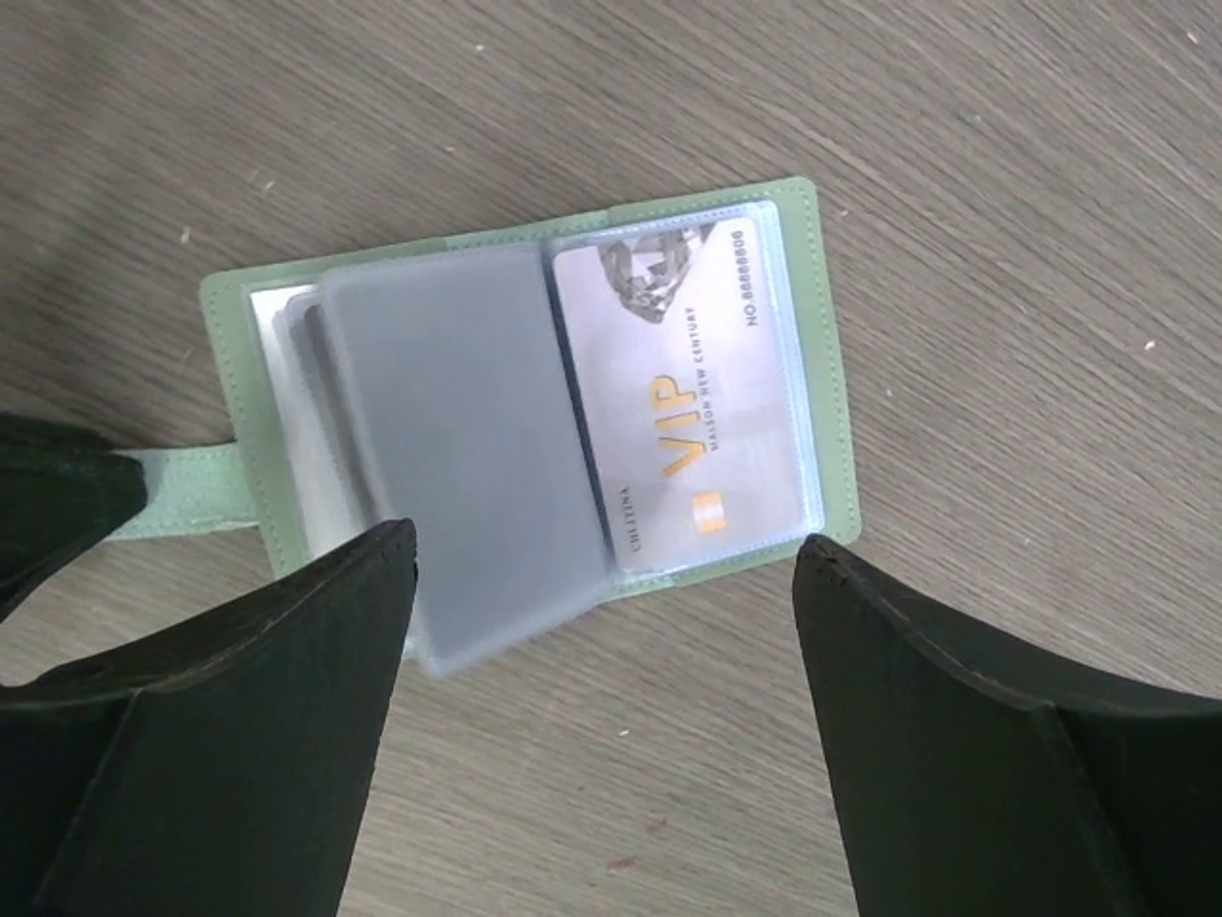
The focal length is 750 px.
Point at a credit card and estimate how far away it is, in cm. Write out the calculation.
Location: (673, 316)
Opposite edges: (658, 226), (728, 556)
Size in the image = sqrt((728 - 658)**2 + (556 - 226)**2) = 337 px
Actual size ~ 9.3 cm
Depth = focal length * actual size / size in the image = 750 * 9.3 / 337 = 20.7 cm
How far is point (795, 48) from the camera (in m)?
0.200
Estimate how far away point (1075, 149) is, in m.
0.220
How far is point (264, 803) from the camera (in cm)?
8.7
